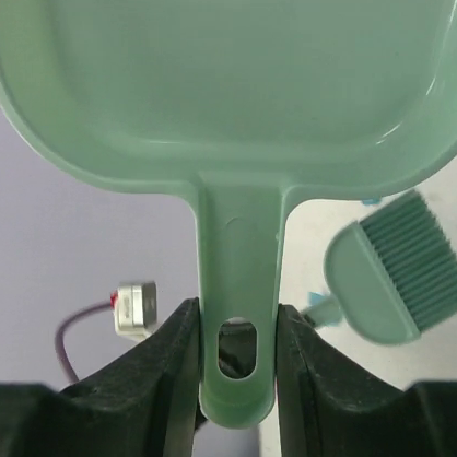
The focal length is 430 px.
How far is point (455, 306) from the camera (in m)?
0.380
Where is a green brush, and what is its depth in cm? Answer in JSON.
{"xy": [397, 279], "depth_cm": 38.4}
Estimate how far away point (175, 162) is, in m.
0.135
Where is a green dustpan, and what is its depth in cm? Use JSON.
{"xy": [246, 106], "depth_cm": 13.8}
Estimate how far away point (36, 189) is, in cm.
81.7
